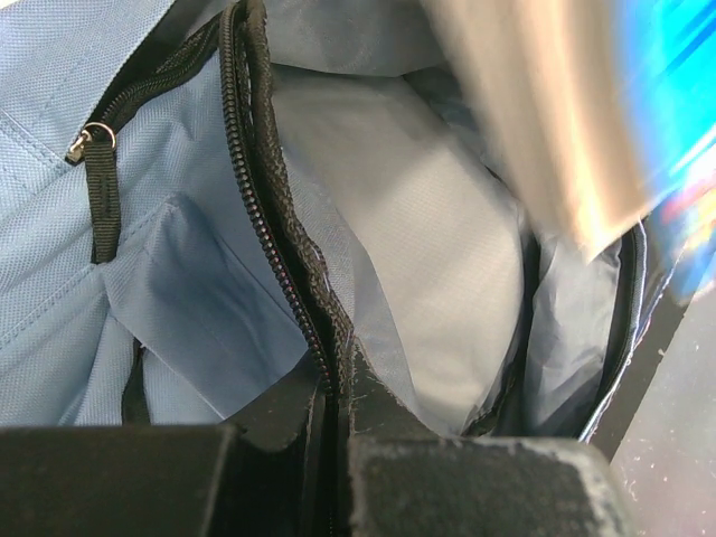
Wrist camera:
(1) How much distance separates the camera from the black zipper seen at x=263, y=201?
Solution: 10.7 centimeters.
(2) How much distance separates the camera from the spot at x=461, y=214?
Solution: 26.2 centimeters.
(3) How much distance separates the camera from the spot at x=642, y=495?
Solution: 44.3 centimeters.
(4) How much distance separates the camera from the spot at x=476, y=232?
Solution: 26.4 centimeters.
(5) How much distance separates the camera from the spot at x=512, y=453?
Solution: 3.3 centimeters.
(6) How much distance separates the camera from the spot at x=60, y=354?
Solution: 17.6 centimeters.
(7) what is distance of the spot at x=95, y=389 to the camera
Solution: 17.9 centimeters.
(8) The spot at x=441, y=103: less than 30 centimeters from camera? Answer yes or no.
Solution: Yes.
